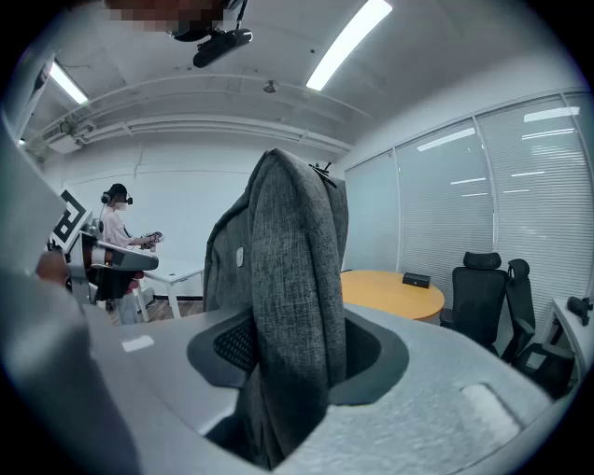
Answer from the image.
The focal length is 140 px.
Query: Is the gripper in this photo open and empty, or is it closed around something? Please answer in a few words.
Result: Closed around something
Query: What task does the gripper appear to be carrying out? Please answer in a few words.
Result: Gripping a grey backpack
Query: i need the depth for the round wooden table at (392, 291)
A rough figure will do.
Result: Approx. 0.9 m
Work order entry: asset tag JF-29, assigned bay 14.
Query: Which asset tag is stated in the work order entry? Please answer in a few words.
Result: JF-29
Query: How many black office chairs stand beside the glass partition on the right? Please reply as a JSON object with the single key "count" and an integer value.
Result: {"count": 2}
